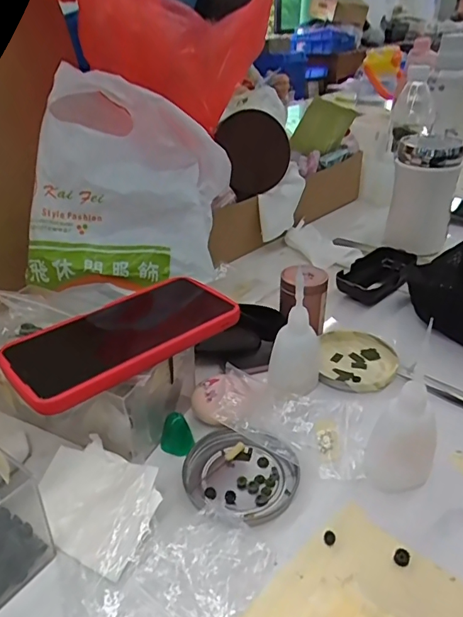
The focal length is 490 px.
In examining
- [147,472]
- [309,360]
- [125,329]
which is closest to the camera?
[147,472]

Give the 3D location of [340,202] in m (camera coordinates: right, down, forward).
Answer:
(0.197, -0.194, 0.887)

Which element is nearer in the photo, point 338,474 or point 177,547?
point 177,547

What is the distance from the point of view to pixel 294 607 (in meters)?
0.27

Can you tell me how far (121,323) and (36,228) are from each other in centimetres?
18.8

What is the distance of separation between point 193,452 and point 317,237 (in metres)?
0.40

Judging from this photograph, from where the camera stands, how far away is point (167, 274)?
50.8 centimetres

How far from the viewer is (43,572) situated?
289mm

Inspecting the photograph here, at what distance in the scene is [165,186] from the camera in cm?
50.7

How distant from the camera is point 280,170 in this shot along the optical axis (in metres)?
0.63

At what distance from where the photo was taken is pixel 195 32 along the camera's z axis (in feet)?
1.59

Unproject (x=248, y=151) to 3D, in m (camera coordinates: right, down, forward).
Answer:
(0.022, -0.206, 0.641)

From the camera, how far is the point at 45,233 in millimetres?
483

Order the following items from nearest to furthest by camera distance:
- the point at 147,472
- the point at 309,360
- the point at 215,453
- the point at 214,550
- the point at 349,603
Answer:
the point at 349,603
the point at 214,550
the point at 147,472
the point at 215,453
the point at 309,360

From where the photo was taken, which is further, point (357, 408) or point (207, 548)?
point (357, 408)

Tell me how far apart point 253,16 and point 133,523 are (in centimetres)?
53.0

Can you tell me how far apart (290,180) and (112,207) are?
266 mm

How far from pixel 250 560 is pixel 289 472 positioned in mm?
70

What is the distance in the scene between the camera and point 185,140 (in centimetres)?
51.0

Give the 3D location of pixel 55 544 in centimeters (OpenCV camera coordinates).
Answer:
(-10.9, 14.5, 30.0)

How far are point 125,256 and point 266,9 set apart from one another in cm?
32.8

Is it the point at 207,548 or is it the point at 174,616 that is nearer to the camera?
the point at 174,616

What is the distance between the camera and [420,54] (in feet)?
3.65
